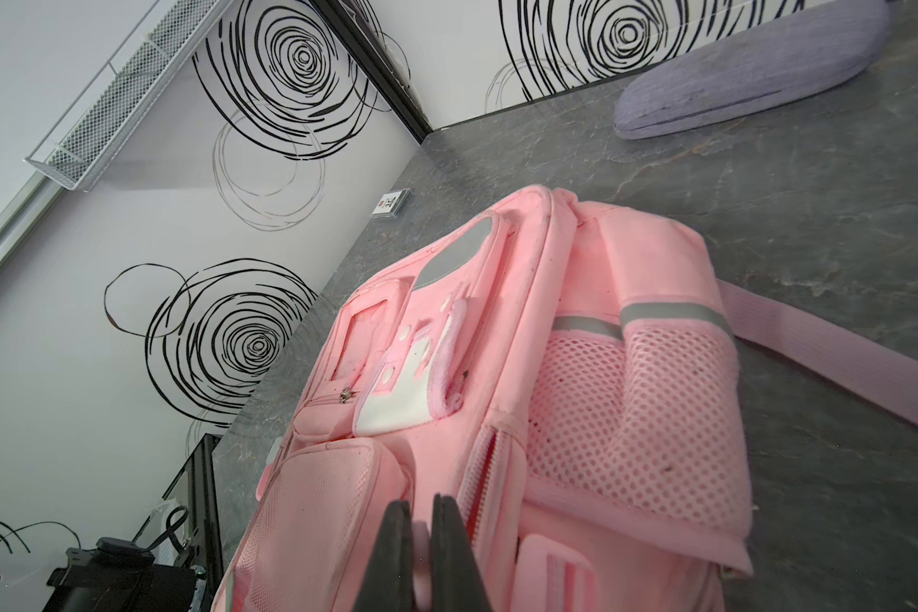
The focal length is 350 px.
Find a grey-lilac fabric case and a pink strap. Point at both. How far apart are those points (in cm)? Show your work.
Grey-lilac fabric case: at (773, 64), depth ≈ 24.5 cm
Pink strap: at (773, 328), depth ≈ 19.6 cm
Offset across the image ≈ 17.6 cm
Depth offset = 24.5 − 19.6 = 4.9 cm
Straight-line distance = √(offset across the image² + depth offset²) = √(17.6² + 4.9²) = 18.3 cm
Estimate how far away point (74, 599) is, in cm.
32.4
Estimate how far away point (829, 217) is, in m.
0.207
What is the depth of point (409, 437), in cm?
17.3
